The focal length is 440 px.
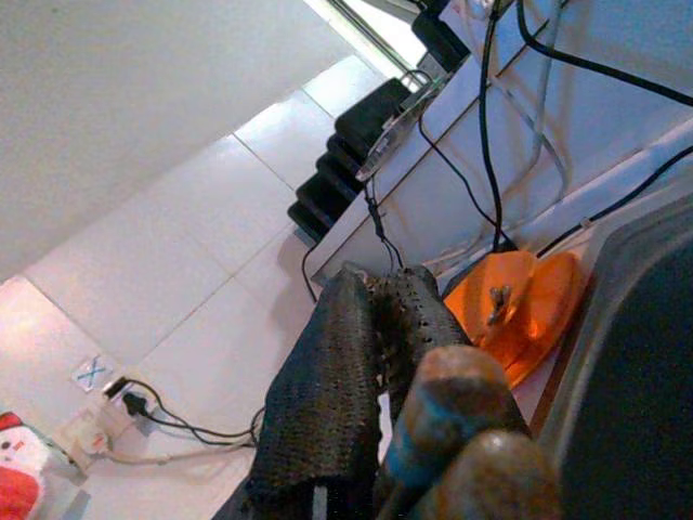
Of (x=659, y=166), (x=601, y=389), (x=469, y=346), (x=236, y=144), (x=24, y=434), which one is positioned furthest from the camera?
(x=236, y=144)

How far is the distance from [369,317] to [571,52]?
0.423 m

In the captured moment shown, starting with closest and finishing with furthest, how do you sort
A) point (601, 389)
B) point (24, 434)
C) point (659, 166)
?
point (601, 389)
point (659, 166)
point (24, 434)

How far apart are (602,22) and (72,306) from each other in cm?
86.8

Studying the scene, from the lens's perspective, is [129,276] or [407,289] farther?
[129,276]

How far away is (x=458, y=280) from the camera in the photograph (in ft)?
2.141

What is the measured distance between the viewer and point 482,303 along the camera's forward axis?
1.638 feet

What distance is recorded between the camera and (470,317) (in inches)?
19.85

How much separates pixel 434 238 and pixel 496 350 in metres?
0.307

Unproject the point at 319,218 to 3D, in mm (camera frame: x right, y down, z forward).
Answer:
(-52, -72, 870)

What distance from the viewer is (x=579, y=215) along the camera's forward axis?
0.506m

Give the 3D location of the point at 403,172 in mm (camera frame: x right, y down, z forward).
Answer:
(81, -115, 614)

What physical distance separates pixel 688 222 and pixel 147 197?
88.8 cm

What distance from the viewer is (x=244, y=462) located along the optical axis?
0.778 m

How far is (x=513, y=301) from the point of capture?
14.31 inches

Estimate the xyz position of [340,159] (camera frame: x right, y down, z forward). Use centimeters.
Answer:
(-0.9, -16.7, 76.9)

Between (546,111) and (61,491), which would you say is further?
(61,491)

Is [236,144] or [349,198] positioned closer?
[349,198]

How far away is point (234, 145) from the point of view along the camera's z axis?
3.355 ft

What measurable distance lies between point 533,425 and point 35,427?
73.2cm

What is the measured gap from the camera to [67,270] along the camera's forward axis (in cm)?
80.0

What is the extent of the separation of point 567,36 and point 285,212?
0.713m

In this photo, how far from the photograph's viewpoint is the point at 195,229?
917 mm
